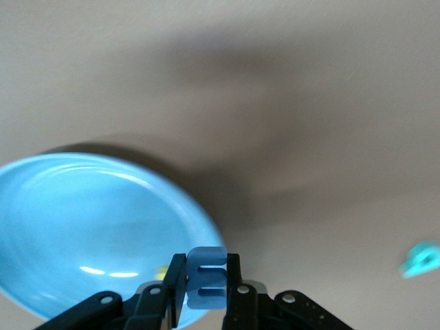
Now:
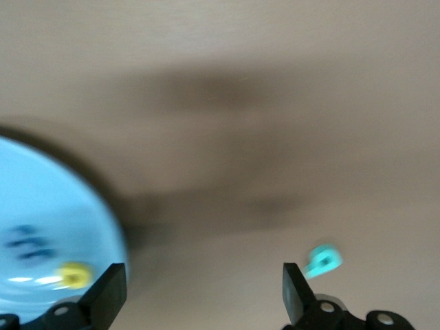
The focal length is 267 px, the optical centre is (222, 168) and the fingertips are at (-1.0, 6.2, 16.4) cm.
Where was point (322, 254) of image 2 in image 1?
[425, 252]
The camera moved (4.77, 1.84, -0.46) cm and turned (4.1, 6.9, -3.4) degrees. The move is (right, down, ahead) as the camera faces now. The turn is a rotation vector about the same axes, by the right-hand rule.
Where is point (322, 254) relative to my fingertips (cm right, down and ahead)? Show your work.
In image 1: (425, 252)
Lens distortion: small
Without the rotation = (425, 252) rotated by (-4.1, -6.9, 3.4) degrees = (377, 276)
Shift in x = 377 - 322 = 55 px
Pixels from centre = 377 - 222 = 155 px
Depth = (focal length * move right - pixels from centre * move ahead) / shift = (267 * 4.77 - 155 * (-0.46)) / 55 = (1273.59 - (-71.3)) / 55 = 1344.89 / 55 = 24.5 cm
Right of the camera ≈ 9.3 cm
Down from the camera ≈ 8.0 cm
From the fingertips = (right, down, depth) - fingertips = (9.3, 8.0, 24.5) - (-1.0, 6.2, 16.4) = (10.3, 1.8, 8.1) cm
Would the fingertips close on that exact spot? no
